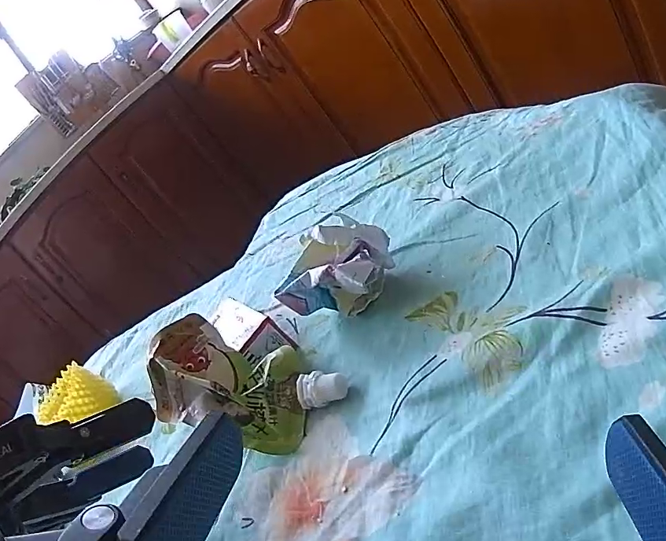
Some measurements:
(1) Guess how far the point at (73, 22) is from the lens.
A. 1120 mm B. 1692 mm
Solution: B.
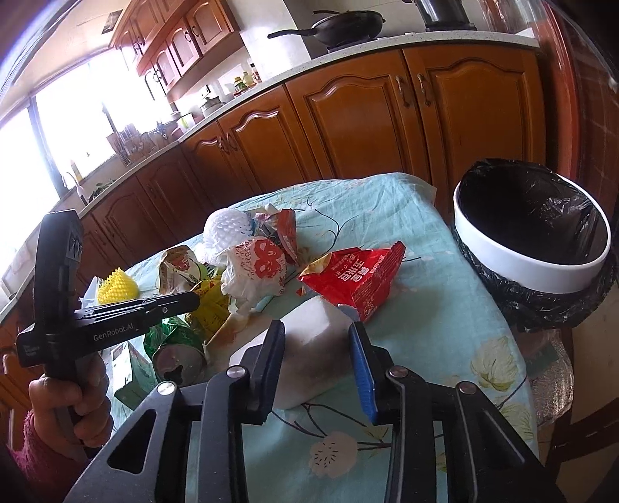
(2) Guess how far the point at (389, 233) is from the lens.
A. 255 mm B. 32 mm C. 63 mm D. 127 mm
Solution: A.
